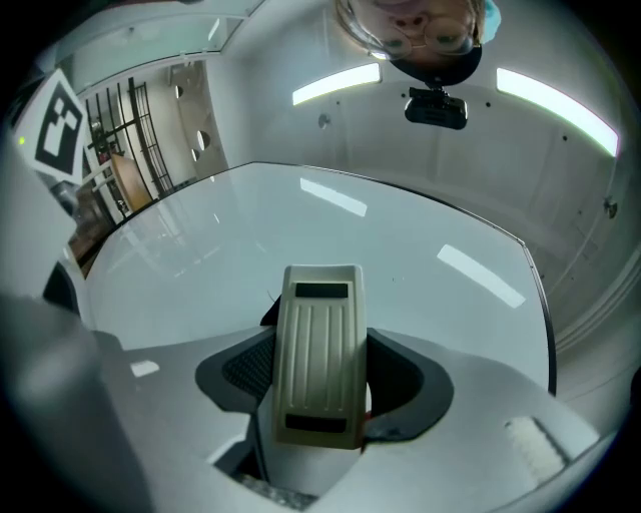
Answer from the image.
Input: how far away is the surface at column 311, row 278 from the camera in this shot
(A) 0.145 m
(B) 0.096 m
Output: (B)
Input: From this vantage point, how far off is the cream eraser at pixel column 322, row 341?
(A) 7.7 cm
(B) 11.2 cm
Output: (A)
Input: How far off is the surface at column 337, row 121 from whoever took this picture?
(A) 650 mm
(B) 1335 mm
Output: (B)
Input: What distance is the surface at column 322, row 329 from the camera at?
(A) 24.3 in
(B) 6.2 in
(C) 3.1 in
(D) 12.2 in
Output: (C)
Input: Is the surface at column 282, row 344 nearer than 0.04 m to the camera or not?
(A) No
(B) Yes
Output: (A)
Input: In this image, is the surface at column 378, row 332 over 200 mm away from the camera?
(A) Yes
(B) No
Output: (B)
